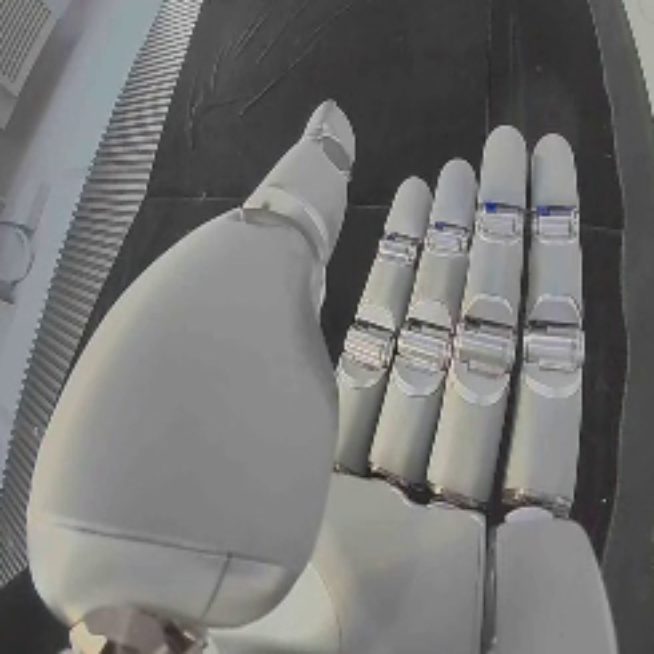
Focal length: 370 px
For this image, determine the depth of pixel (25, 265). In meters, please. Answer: Approximately 1.608 m.
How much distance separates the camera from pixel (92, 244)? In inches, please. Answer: Approximately 50.4 in.
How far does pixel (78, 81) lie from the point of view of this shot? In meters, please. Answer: Approximately 1.606 m.
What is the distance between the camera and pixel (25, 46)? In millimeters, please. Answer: Approximately 1381 mm.
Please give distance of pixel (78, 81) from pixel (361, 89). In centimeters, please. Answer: Approximately 185.8 cm.
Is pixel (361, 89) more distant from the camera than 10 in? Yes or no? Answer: Yes.
